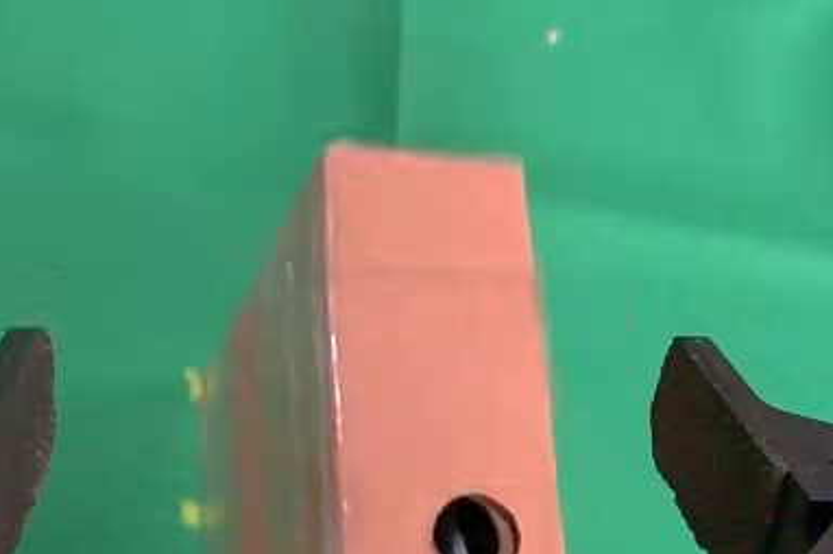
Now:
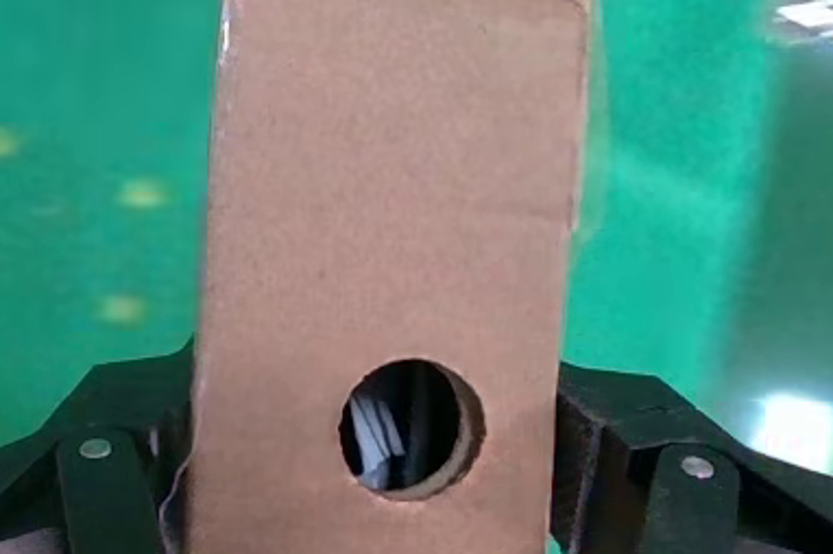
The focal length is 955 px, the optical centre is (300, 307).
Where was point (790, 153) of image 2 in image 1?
out of view
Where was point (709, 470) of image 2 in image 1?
on the gripper
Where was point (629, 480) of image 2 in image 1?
on the gripper
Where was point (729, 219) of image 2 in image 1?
out of view
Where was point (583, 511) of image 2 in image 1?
on the gripper
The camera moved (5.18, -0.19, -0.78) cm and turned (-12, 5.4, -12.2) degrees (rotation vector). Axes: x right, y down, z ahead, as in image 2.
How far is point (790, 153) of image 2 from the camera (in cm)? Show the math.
Same point in image 1: out of view, so can't triangulate
Estimated depth ≈ 58.0 cm
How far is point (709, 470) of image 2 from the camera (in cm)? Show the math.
Same point in image 1: it moves with the camera, so can't triangulate
Estimated depth ≈ 11.3 cm
